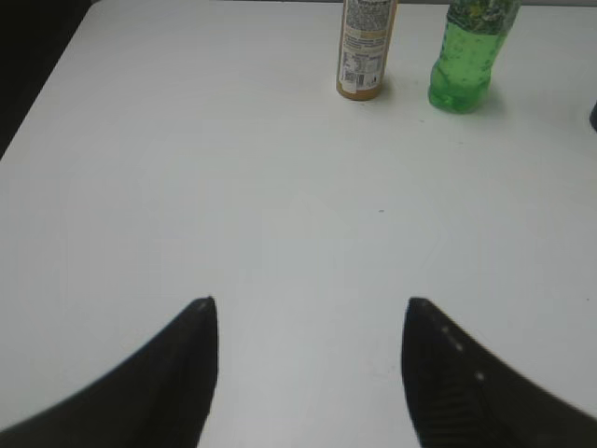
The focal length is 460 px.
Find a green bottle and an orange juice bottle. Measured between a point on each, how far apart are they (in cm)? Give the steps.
Green bottle: pixel (465, 57), depth: about 45.2 cm
Orange juice bottle: pixel (364, 51), depth: about 46.7 cm
Offset across the image: about 9.7 cm
Depth offset = 46.7 - 45.2 = 1.5 cm
Straight-line distance = sqrt(offset across the image^2 + depth offset^2) = sqrt(9.7^2 + 1.5^2) = 9.8 cm
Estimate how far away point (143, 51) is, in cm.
57.5
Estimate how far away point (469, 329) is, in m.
0.35
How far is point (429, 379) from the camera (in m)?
0.10
